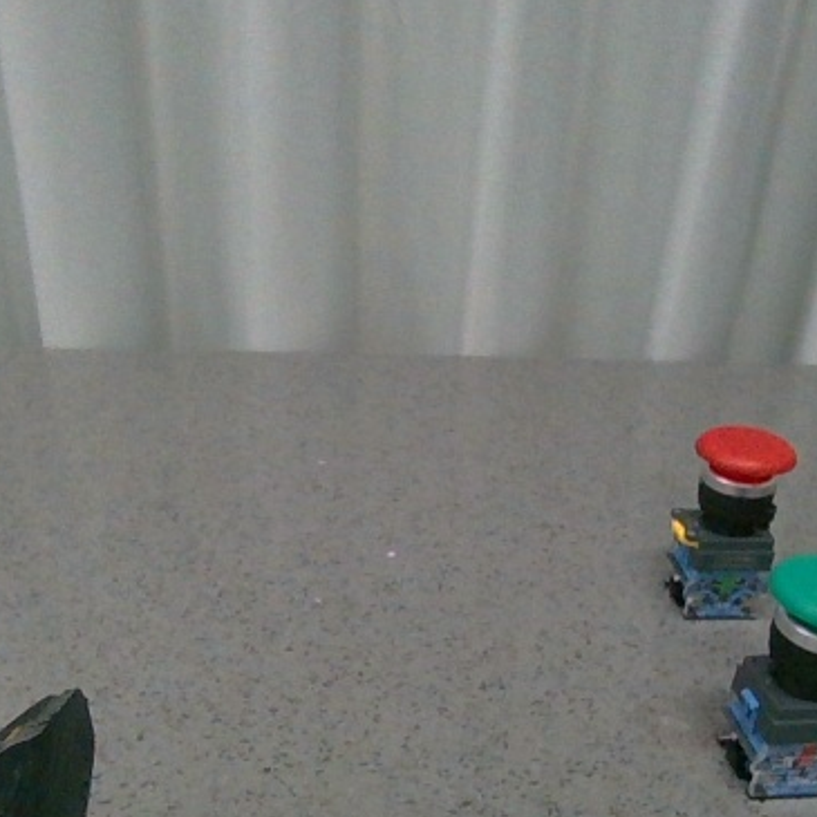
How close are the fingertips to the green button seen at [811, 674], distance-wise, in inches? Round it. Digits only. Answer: 8
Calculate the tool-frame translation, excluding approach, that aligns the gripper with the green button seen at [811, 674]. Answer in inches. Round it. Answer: right by 5 / down by 4
